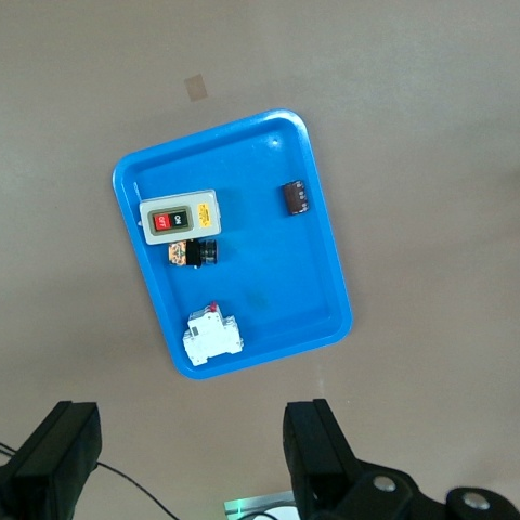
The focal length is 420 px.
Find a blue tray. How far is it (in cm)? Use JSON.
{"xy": [276, 276], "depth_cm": 60.5}
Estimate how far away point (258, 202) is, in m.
0.581
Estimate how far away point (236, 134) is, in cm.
54.8
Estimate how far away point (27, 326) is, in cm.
62.2
